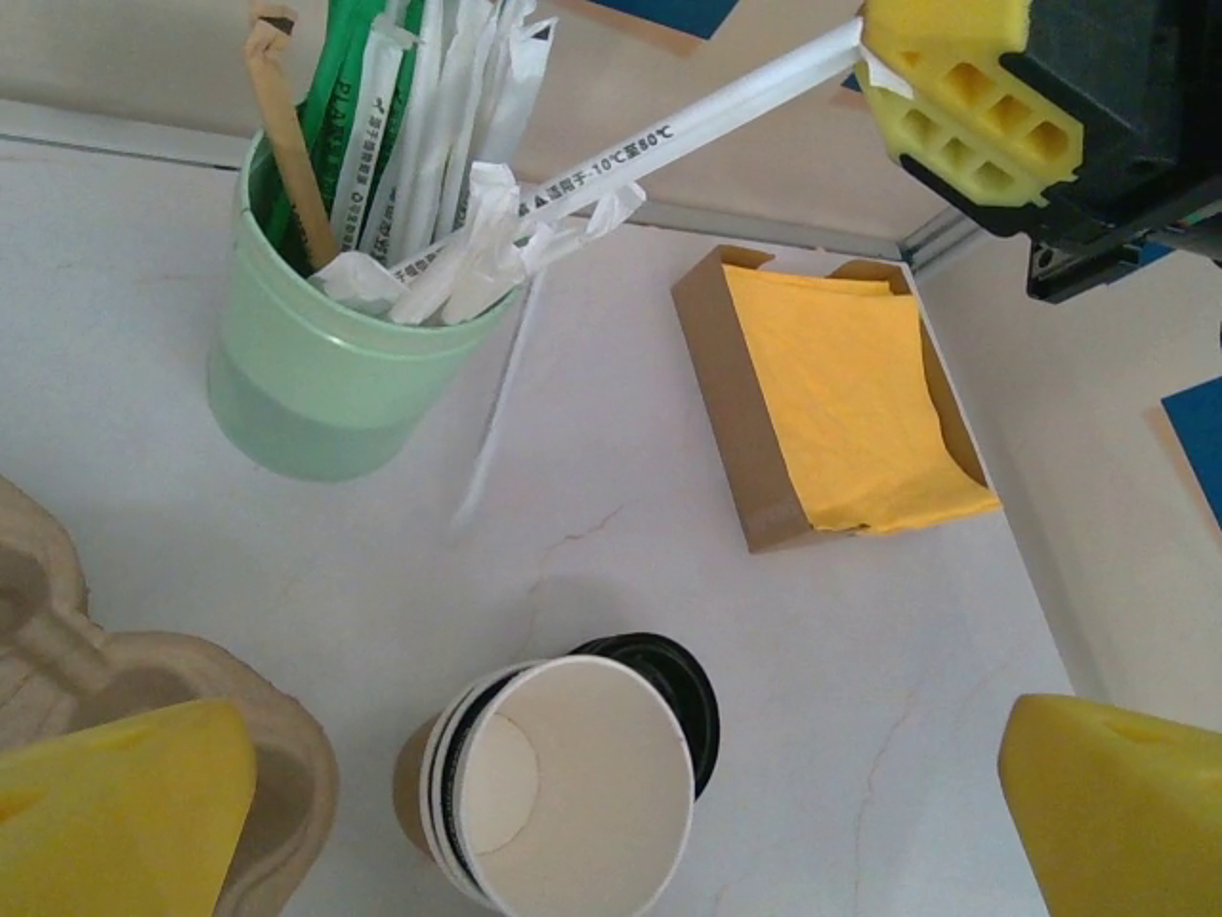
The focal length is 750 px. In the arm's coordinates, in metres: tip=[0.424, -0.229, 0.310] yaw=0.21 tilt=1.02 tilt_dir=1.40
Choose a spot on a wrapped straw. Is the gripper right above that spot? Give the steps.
Wrapped straw: pixel (707, 115)
Spot straight below the gripper: (302, 798)
Error right in the picture: about 0.041 m
Error up in the picture: about 0.162 m
Picture right, in the arm's axes = (cos(yaw), sin(yaw)) = (cos(0.21), sin(0.21)) = (0.978, 0.208)
Picture up, in the arm's axes = (-sin(yaw), cos(yaw)) = (-0.208, 0.978)
Move = error right * picture right + error up * picture up = 0.041 * (0.978, 0.208) + 0.162 * (-0.208, 0.978) = (0.006, 0.167) m
New position = tip + move = (0.424, -0.229) + (0.006, 0.167) = (0.430, -0.062) m
Length of the move = sqrt(0.006^2 + 0.167^2) = 0.167 m
Lined up (within 0.02 m)? 0.167 >= 0.02, so no
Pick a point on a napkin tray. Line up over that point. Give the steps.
Napkin tray: pixel (716, 409)
Spot straight below the gripper: (302, 798)
Error right in the picture: about 0.240 m
Error up in the picture: about 0.253 m
Picture right, in the arm's axes = (cos(yaw), sin(yaw)) = (cos(0.21), sin(0.21)) = (0.978, 0.208)
Picture up, in the arm's axes = (-sin(yaw), cos(yaw)) = (-0.208, 0.978)
Move = error right * picture right + error up * picture up = 0.240 * (0.978, 0.208) + 0.253 * (-0.208, 0.978) = (0.182, 0.297) m
New position = tip + move = (0.424, -0.229) + (0.182, 0.297) = (0.606, 0.068) m
Length of the move = sqrt(0.182^2 + 0.297^2) = 0.348 m
Already lined up (within 0.02 m)? 0.348 >= 0.02, so no
